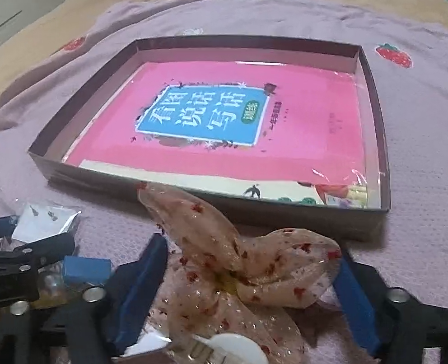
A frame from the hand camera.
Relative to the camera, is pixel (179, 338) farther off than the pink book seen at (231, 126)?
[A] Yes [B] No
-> B
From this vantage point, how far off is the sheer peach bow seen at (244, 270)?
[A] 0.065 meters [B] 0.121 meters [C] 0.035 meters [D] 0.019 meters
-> B
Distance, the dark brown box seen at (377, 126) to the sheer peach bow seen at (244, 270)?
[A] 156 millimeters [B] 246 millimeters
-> A
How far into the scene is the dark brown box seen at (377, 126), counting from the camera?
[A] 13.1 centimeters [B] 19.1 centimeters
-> B
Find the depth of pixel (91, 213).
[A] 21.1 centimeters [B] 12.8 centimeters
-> A
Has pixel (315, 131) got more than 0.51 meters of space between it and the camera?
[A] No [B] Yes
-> A
